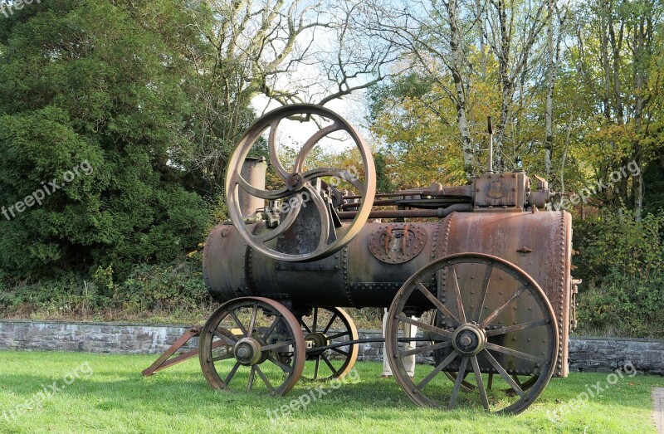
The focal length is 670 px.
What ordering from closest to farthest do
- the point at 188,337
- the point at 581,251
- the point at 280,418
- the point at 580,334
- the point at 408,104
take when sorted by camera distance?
the point at 280,418 < the point at 188,337 < the point at 580,334 < the point at 581,251 < the point at 408,104

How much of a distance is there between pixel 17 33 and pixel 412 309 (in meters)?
13.5

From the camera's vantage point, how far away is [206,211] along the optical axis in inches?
647

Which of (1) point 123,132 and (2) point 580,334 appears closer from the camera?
(2) point 580,334

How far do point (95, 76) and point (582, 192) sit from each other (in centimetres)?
1099

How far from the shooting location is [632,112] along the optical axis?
1503 cm

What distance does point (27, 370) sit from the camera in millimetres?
9008

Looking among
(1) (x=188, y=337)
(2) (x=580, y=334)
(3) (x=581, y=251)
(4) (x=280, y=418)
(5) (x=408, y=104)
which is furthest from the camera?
(5) (x=408, y=104)

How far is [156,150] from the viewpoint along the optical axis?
16656 mm

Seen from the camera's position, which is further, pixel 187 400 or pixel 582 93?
pixel 582 93

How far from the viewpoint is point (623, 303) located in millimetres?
12031

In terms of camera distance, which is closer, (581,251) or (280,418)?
(280,418)

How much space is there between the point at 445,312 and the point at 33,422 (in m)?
3.62

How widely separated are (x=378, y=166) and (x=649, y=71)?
6360 mm

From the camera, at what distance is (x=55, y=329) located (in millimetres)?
12688

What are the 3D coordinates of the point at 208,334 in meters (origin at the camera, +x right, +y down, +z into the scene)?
(-1.34, 1.28, 7.30)

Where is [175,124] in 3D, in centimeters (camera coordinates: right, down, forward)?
(-397, -236, 1709)

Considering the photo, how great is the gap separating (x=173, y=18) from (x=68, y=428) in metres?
13.9

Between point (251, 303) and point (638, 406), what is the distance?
426cm

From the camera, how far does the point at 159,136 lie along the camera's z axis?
632 inches

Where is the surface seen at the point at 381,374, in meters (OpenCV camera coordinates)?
(0.69, 2.19, 9.35)

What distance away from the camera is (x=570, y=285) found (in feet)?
20.7

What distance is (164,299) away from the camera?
14.8 m
